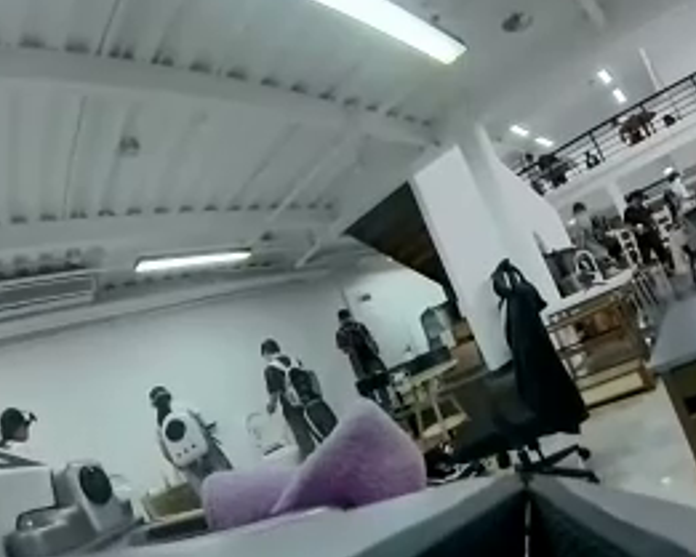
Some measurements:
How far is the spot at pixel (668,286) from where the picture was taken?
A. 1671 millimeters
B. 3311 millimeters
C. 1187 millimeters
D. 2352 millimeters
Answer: B
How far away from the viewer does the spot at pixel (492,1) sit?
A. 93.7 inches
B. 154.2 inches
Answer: A
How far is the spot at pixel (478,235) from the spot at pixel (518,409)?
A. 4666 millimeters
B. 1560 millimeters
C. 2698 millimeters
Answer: C
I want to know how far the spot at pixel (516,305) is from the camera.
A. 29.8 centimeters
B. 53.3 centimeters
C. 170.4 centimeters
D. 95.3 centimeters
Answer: C
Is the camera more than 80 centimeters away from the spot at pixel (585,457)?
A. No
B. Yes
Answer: B
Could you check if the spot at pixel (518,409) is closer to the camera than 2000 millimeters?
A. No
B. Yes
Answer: B
